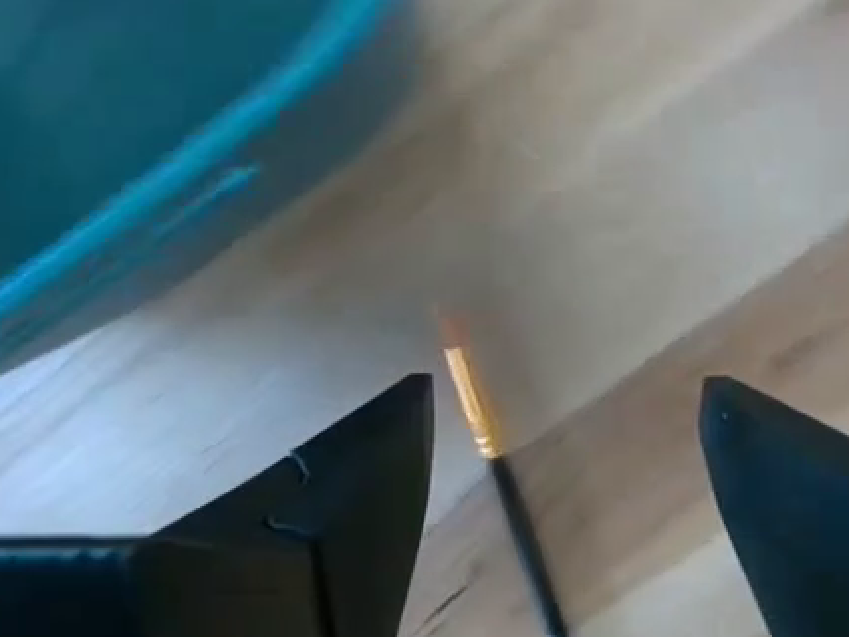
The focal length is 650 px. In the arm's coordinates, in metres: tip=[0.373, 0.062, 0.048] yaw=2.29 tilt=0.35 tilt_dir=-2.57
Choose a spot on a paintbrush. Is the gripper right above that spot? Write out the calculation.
Paintbrush: pixel (483, 423)
Going straight down, the gripper lands at: (541, 382)
Gap right in the picture ≈ -0.013 m
Gap up in the picture ≈ -0.010 m
Picture right, in the arm's axes = (cos(yaw), sin(yaw)) = (cos(2.29), sin(2.29)) = (-0.659, 0.752)
Picture up, in the arm's axes = (-sin(yaw), cos(yaw)) = (-0.752, -0.659)
Move = gap right · picture right + gap up · picture up = -0.013 · (-0.659, 0.752) + (-0.010) · (-0.752, -0.659) = (0.016, -0.003) m
Goal = tip + move = (0.373, 0.062) + (0.016, -0.003) = (0.389, 0.059) m
Length of the move = √(0.016² + (-0.003)²) = 0.016 m
Lined up (within 0.02 m)? 0.016 < 0.02, so yes
